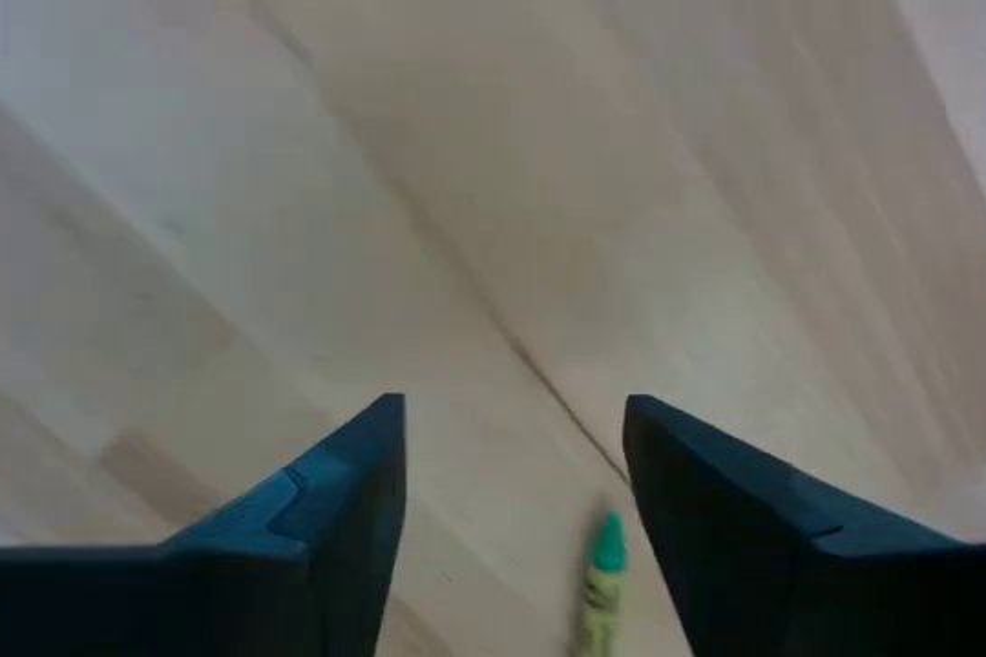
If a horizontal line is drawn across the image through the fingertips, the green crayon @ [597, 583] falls below it.
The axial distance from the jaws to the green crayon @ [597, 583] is 1.9 cm.
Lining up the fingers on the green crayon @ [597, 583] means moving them 1.9 cm right and 5.4 cm down.
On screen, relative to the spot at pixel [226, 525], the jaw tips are higher.
